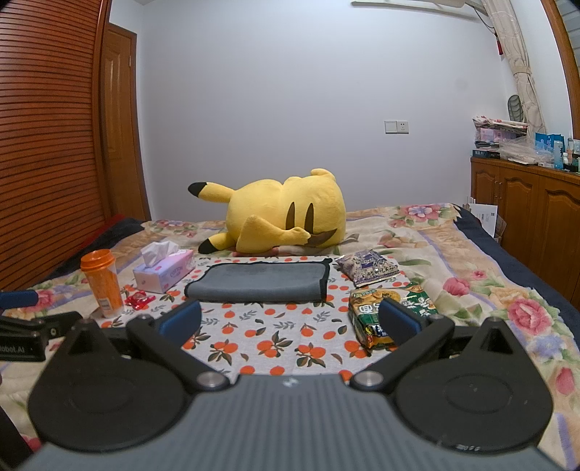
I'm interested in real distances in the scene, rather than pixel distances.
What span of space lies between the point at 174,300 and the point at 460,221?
1.015 m

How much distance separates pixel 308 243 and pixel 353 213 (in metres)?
0.409

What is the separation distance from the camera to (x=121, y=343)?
2.97 inches

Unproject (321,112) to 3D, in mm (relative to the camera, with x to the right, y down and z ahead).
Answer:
(205, -857, 1697)

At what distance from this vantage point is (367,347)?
0.371 m

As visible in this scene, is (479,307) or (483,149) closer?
(479,307)

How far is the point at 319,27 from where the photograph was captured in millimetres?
1492

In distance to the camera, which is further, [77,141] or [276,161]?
[276,161]

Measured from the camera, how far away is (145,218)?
78.78 inches

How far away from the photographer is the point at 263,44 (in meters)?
1.579

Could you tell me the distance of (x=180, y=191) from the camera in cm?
200.6

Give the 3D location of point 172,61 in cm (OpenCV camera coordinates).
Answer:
(-96.0, -141.8, 167.5)

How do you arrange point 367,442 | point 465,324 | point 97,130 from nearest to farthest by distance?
1. point 367,442
2. point 465,324
3. point 97,130

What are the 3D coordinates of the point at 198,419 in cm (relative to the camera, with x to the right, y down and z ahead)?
(-1.8, 3.6, 4.2)

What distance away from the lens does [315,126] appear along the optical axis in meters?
1.734

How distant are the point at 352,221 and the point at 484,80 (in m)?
1.707

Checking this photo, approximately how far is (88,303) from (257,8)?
215.1cm

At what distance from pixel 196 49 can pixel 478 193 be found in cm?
238.6

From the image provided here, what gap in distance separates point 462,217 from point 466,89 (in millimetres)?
1294

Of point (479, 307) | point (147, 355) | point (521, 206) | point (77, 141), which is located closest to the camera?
point (147, 355)

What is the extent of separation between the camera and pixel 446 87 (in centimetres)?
148.7

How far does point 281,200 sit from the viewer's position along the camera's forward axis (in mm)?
830

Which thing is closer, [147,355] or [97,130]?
[147,355]
